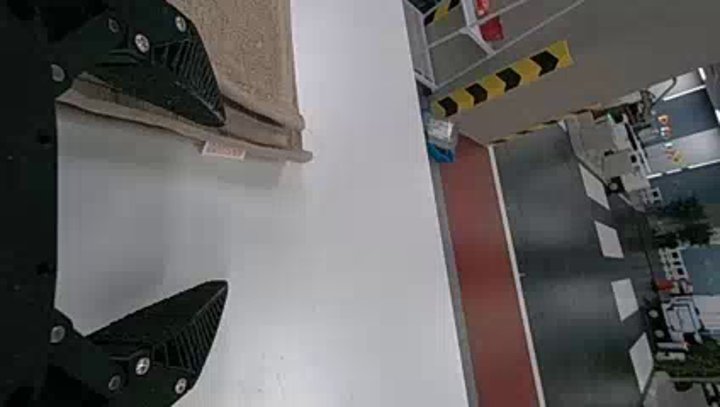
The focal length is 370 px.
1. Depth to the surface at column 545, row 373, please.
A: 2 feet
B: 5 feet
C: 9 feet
C
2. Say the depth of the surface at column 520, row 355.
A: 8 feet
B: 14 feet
A
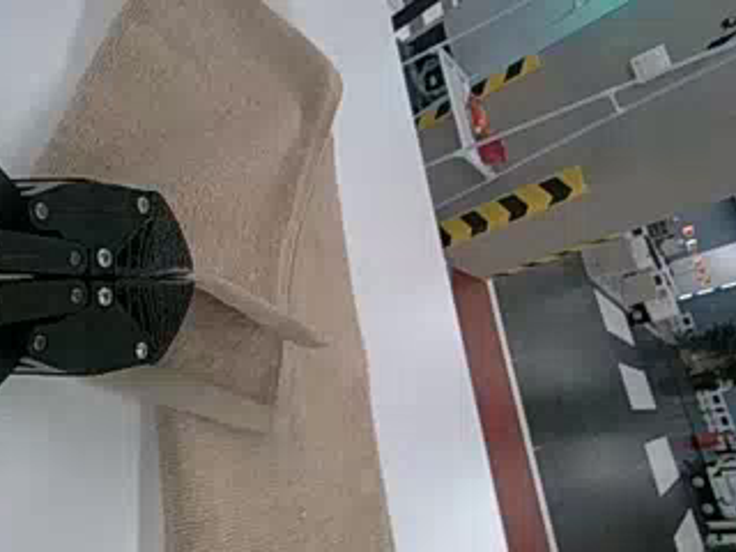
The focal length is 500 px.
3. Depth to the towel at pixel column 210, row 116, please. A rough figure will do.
1 foot
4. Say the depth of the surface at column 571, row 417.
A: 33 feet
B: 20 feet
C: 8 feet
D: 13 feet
D
